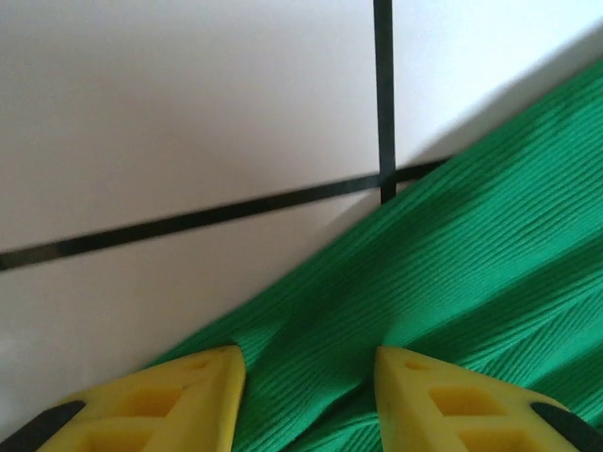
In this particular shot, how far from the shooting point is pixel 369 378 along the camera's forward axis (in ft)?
0.32

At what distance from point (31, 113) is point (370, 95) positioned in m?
0.06

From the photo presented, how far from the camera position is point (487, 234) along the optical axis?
8.7cm

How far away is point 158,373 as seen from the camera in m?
0.07

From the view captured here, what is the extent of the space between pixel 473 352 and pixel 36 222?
10.3 centimetres

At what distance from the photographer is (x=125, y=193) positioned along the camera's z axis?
70mm

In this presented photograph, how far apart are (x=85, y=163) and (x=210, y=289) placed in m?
0.04

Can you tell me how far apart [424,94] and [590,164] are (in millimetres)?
45

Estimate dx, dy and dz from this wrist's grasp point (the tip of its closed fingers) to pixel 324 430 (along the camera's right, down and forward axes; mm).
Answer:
(5, 19, 3)

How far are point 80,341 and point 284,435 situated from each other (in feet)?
0.17

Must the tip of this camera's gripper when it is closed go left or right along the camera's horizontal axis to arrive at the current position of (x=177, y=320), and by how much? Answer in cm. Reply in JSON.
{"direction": "left", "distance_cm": 2.9}

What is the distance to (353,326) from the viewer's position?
0.289 ft

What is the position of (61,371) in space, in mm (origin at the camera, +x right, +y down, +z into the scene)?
(-52, 31, 81)

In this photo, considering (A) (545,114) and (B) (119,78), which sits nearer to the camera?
(B) (119,78)

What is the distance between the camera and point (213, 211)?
0.08 m

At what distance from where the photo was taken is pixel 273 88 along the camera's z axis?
7.0 cm

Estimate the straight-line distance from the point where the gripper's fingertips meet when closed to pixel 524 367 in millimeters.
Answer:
63

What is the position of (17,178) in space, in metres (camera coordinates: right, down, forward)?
(-0.049, -0.009, 0.064)

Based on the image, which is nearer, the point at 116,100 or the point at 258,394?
the point at 116,100

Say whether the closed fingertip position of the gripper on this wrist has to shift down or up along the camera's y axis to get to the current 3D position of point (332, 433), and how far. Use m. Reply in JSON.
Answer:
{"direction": "down", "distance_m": 0.019}

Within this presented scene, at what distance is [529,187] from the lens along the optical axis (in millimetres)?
87

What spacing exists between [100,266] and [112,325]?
0.01 metres

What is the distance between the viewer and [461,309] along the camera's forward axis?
0.10m

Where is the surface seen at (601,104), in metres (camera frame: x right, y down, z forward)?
(0.069, -0.028, 0.084)
